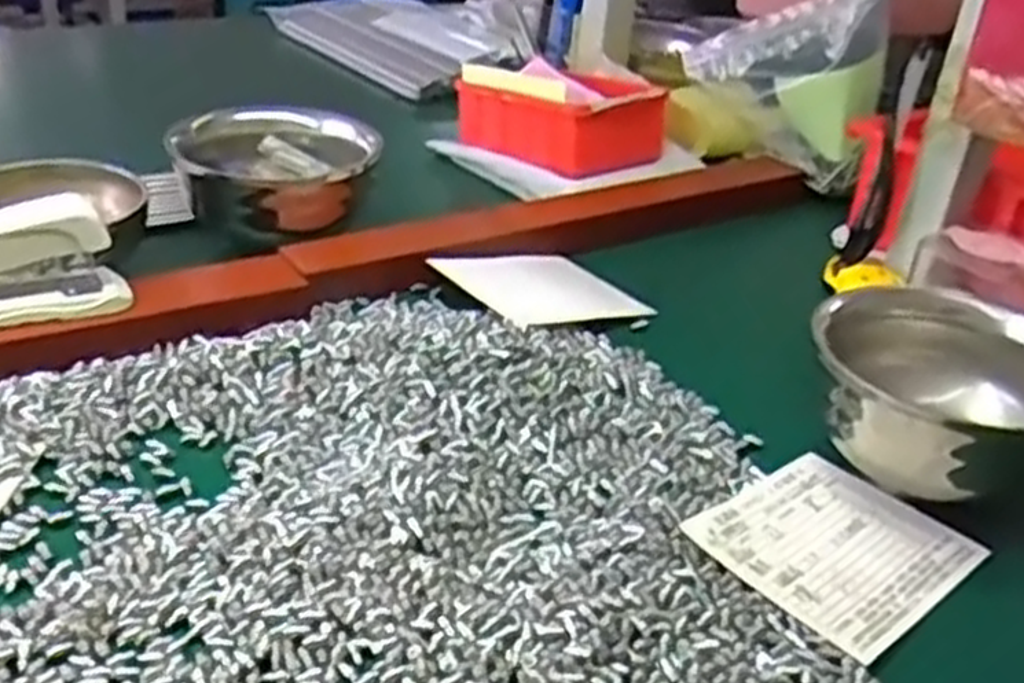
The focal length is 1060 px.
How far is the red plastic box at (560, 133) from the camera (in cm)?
79.3
